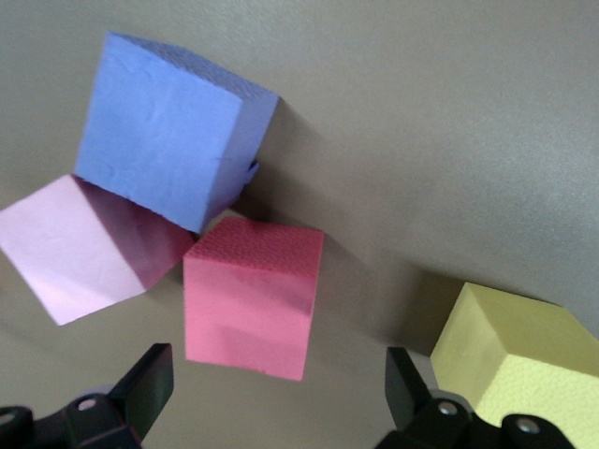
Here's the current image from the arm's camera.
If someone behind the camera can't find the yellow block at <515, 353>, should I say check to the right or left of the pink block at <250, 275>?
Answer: right
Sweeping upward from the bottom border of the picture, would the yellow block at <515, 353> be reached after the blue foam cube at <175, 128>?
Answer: no
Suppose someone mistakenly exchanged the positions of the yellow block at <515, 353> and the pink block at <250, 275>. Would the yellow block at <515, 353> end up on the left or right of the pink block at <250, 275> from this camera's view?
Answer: left
